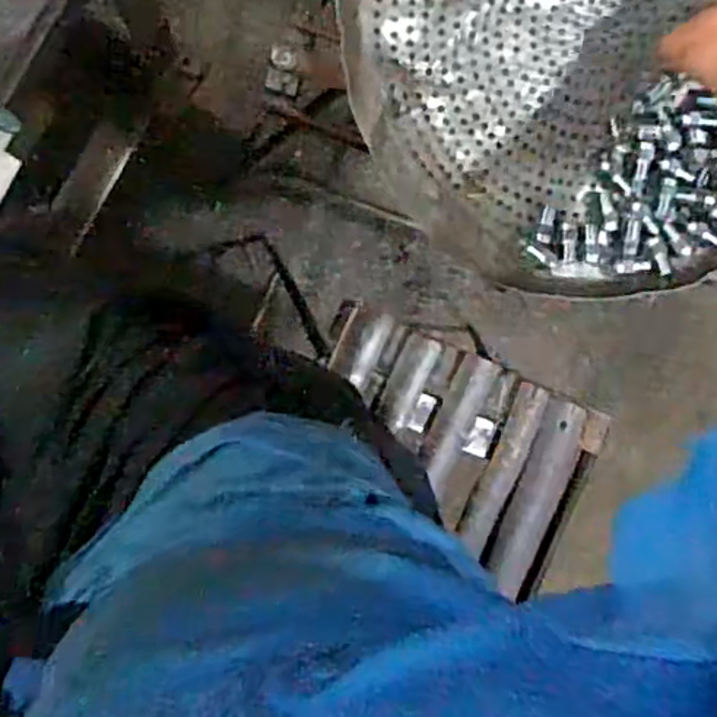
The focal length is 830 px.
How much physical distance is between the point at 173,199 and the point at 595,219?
1.028ft

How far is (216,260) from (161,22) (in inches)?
6.68

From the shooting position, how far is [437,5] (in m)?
0.59

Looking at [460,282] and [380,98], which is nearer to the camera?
[380,98]

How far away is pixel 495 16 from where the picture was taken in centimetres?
60.4

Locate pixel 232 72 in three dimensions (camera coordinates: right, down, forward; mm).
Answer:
(-91, -209, 590)

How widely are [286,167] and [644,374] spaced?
360 millimetres

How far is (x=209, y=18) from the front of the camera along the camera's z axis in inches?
22.39

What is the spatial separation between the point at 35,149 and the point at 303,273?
0.21m

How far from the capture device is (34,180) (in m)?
0.54

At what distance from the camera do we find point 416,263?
26.52 inches

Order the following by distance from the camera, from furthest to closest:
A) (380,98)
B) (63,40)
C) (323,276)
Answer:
1. (323,276)
2. (380,98)
3. (63,40)

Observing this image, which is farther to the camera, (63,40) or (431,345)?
(431,345)

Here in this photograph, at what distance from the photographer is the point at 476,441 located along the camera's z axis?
0.70 m

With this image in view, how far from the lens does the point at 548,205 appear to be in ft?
2.04

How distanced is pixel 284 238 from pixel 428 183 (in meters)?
0.12

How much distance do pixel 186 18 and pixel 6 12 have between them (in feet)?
0.38

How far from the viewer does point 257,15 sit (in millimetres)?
584

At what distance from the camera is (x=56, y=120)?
53.8cm

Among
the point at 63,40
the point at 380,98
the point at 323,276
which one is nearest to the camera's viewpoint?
the point at 63,40

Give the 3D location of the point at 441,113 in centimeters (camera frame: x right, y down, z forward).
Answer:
(6.2, -18.4, 60.7)

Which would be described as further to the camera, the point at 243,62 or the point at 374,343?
the point at 374,343

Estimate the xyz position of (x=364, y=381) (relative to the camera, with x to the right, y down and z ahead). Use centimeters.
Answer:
(0.5, 1.6, 67.8)
